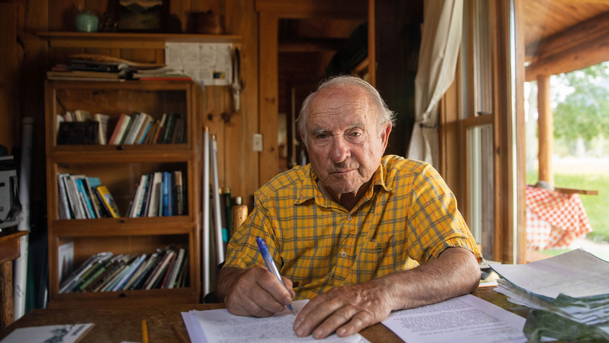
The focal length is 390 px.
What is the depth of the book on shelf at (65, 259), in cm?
229.7
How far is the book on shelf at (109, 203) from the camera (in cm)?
232.8
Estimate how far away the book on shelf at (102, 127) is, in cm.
233.4
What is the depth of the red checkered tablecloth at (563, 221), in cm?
170.1
